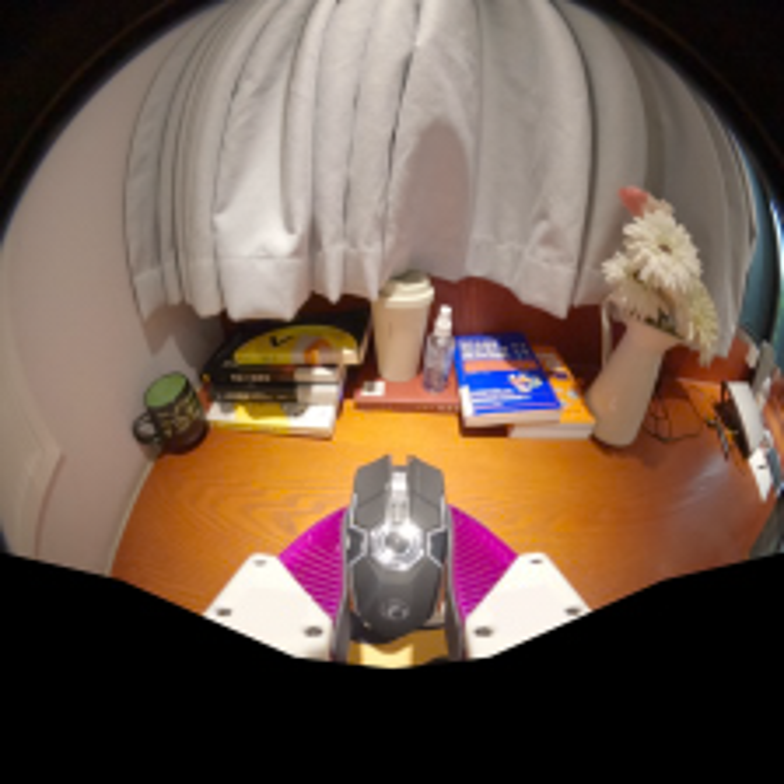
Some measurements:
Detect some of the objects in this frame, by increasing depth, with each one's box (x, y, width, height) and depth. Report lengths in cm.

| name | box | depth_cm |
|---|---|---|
| dark green mug | [133, 371, 73, 84] | 35.2 |
| white vase | [584, 318, 95, 130] | 37.9 |
| white travel cup | [371, 270, 63, 112] | 40.9 |
| yellow book | [508, 346, 87, 92] | 41.2 |
| yellow book | [206, 402, 130, 36] | 43.0 |
| clear spray bottle | [424, 304, 31, 88] | 43.1 |
| black book | [206, 382, 137, 24] | 43.7 |
| black book | [203, 364, 143, 21] | 43.9 |
| blue book | [455, 332, 105, 95] | 46.1 |
| black book | [203, 304, 168, 74] | 46.8 |
| red book | [354, 371, 104, 42] | 47.7 |

